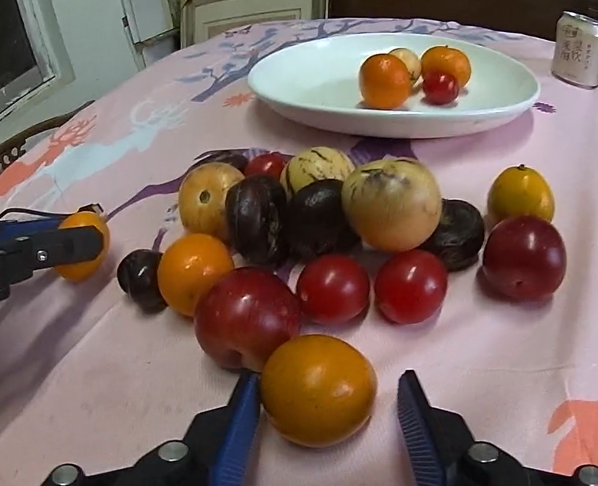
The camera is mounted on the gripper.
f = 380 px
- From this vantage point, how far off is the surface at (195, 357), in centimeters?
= 15.7
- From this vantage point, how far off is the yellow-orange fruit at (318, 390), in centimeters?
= 10.7
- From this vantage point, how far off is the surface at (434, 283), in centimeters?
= 14.2
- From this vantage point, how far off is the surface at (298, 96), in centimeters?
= 32.6
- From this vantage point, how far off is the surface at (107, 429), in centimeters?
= 13.4
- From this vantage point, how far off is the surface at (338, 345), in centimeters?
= 11.8
